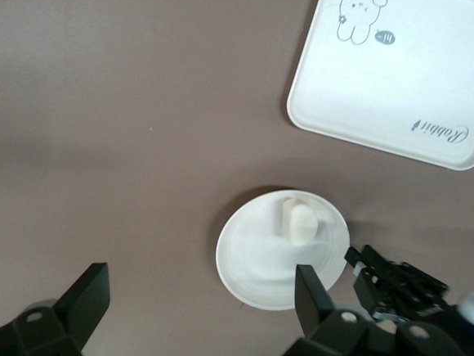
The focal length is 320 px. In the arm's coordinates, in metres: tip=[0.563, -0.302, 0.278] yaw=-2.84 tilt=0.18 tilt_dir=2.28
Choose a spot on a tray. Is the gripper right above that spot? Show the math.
Tray: at (386, 81)
Spot straight below the gripper: (199, 157)
Error right in the picture: about 0.254 m
Error up in the picture: about 0.099 m
Picture right, in the arm's axes = (cos(yaw), sin(yaw)) = (cos(-2.84), sin(-2.84)) = (-0.955, -0.297)
Picture up, in the arm's axes = (-sin(yaw), cos(yaw)) = (0.297, -0.955)
Move = error right * picture right + error up * picture up = 0.254 * (-0.955, -0.297) + 0.099 * (0.297, -0.955) = (-0.213, -0.170) m
Target = tip + move = (0.563, -0.302) + (-0.213, -0.170) = (0.350, -0.472) m
Distance to move = sqrt((-0.213)^2 + (-0.170)^2) = 0.273 m
Lined up (within 0.02 m)? 0.273 >= 0.02, so no
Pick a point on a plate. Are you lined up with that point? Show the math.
Plate: at (256, 259)
Spot straight below the gripper: (199, 157)
Error right in the picture: about 0.081 m
Error up in the picture: about -0.164 m
Picture right, in the arm's axes = (cos(yaw), sin(yaw)) = (cos(-2.84), sin(-2.84)) = (-0.955, -0.297)
Picture up, in the arm's axes = (-sin(yaw), cos(yaw)) = (0.297, -0.955)
Move = error right * picture right + error up * picture up = 0.081 * (-0.955, -0.297) + (-0.164) * (0.297, -0.955) = (-0.126, 0.133) m
Target = tip + move = (0.563, -0.302) + (-0.126, 0.133) = (0.437, -0.169) m
Distance to move = sqrt((-0.126)^2 + 0.133^2) = 0.183 m
Lined up (within 0.02 m)? 0.183 >= 0.02, so no
